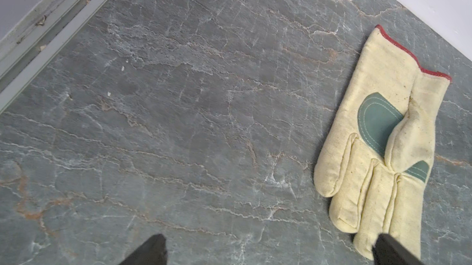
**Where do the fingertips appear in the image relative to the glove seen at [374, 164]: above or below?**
Below.

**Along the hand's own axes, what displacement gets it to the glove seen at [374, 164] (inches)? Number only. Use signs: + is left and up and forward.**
[-4.6, -2.2, 5.1]

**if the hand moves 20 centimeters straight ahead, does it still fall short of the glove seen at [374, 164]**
No.

